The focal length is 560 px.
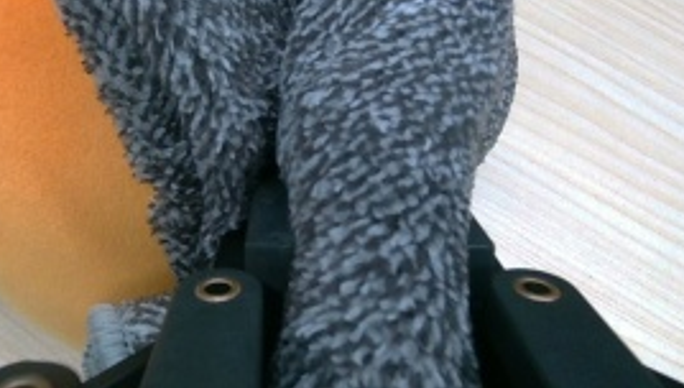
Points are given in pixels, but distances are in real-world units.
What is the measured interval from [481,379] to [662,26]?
0.27 m

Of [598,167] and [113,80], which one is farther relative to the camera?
[598,167]

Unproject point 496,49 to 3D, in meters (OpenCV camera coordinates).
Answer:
(0.023, -0.022, 0.084)

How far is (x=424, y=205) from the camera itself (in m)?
0.07

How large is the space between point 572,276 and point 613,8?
14.6cm

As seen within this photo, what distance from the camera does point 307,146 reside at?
76mm

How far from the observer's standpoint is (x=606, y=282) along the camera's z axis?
21.6cm

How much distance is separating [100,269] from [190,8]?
0.06 meters

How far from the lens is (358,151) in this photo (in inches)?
2.87

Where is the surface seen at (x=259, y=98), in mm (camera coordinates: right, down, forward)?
(-14, -16, 89)

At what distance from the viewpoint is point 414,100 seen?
0.08 meters

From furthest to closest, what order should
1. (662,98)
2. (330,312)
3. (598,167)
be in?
(662,98), (598,167), (330,312)

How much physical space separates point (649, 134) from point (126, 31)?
0.779 ft

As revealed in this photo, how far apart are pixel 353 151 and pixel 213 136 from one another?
2.5 centimetres

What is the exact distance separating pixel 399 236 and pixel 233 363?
25 millimetres

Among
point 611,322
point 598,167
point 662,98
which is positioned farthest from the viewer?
point 662,98

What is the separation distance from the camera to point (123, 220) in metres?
0.10

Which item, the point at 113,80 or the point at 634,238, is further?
the point at 634,238

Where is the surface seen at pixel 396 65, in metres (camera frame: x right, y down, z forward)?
(0.007, -0.018, 0.077)

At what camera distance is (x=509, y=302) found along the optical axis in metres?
0.07

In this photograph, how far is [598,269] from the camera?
217 millimetres

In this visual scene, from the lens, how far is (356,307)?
0.07 metres

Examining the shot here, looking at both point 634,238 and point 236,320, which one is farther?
point 634,238
